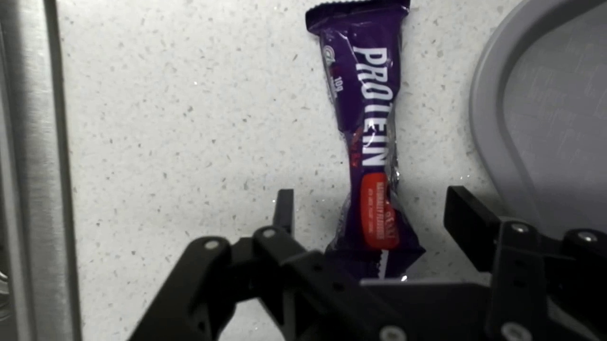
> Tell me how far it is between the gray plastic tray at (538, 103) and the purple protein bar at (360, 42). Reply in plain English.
It's about 9.6 cm.
